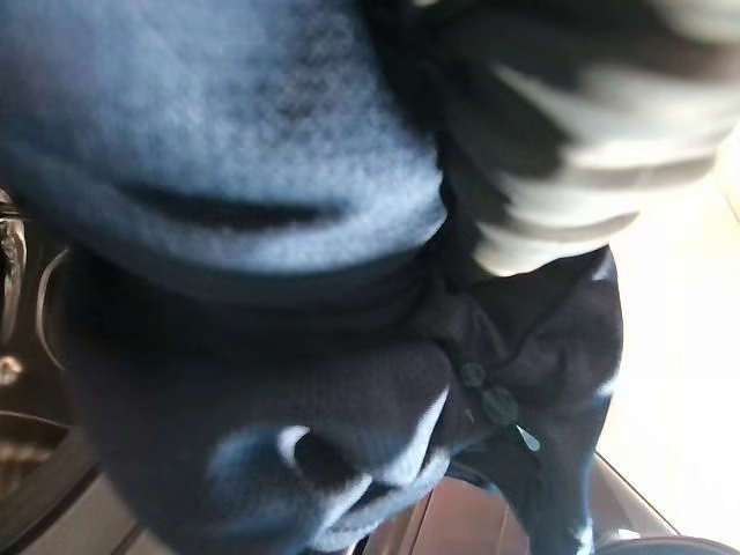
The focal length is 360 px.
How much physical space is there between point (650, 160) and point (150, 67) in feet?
0.345

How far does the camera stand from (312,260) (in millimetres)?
82

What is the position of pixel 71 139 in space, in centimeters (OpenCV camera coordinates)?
(-6.6, -3.4, 7.8)

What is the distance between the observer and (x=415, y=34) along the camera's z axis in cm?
7.2

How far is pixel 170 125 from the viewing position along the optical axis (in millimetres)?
77

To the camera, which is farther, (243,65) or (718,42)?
(243,65)

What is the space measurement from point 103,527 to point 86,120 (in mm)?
176

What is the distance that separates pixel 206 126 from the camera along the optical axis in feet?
0.256

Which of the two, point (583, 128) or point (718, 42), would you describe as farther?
point (583, 128)

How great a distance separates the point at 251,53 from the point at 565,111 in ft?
0.209

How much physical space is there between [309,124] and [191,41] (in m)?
0.025

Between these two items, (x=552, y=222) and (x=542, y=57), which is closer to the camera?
(x=542, y=57)

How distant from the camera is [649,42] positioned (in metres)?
0.047

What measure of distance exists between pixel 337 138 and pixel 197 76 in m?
0.030

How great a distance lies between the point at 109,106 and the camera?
74 mm

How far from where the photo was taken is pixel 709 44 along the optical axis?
45 mm

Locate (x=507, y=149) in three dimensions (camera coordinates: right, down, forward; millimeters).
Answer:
(29, -34, 82)

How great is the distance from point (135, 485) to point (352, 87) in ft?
0.313

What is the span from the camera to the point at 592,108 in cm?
6.7

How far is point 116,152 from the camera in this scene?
0.261 ft

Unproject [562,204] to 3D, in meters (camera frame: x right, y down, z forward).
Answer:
(0.046, -0.023, 0.089)
